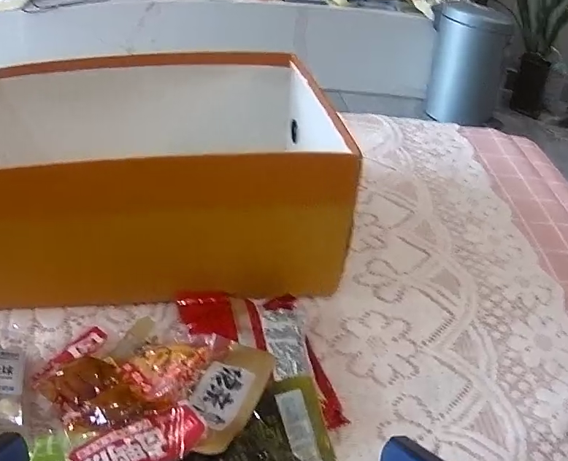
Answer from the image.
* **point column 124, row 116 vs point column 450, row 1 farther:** Point column 450, row 1.
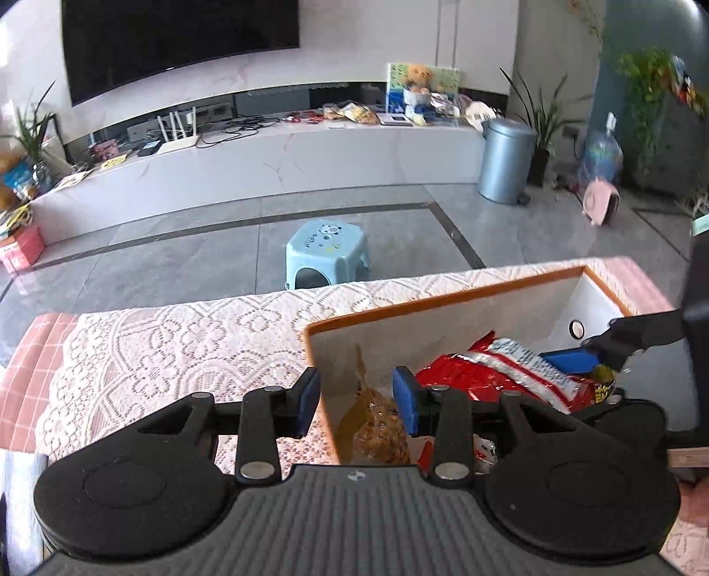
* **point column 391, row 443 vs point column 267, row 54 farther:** Point column 267, row 54.
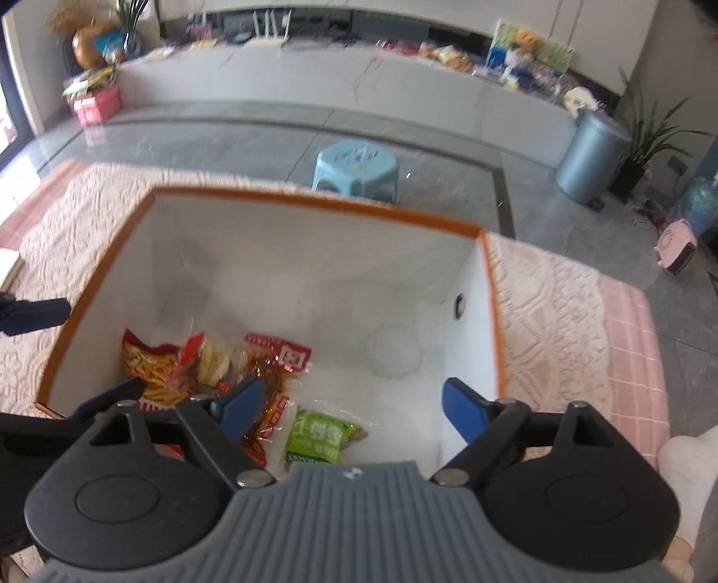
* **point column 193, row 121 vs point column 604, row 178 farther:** Point column 193, row 121.
